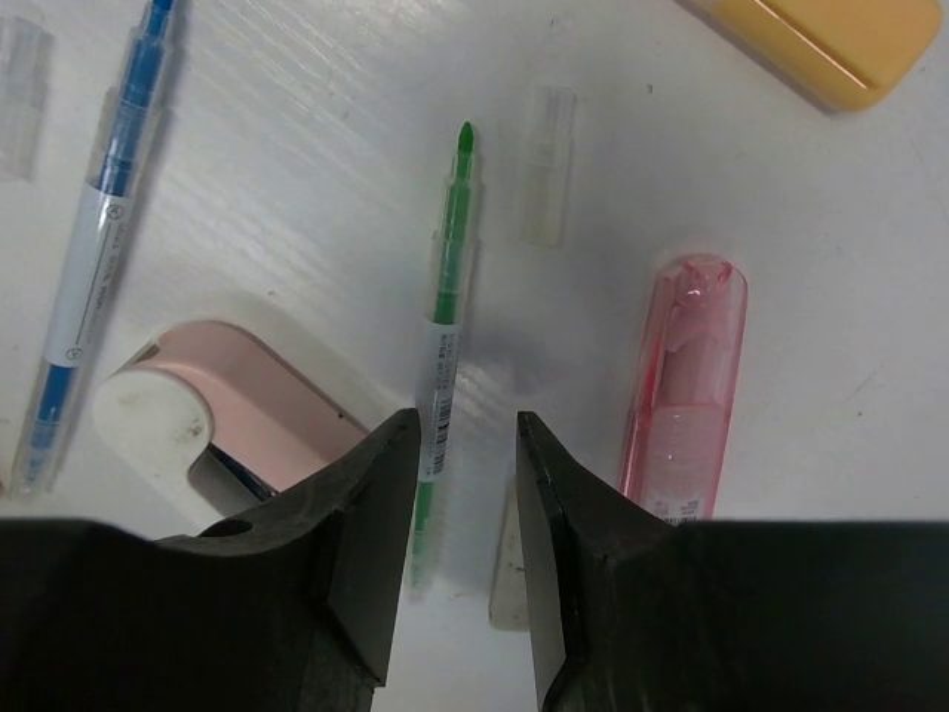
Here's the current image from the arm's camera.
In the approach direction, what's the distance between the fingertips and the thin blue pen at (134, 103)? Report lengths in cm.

3.4cm

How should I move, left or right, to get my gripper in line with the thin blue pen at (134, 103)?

left

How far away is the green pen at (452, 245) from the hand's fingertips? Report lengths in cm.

4.6cm

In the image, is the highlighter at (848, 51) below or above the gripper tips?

above

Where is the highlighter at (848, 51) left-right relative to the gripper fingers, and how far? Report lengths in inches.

2.9in to the right

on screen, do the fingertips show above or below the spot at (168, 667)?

above

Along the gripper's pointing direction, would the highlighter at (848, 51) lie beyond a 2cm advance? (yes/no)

yes

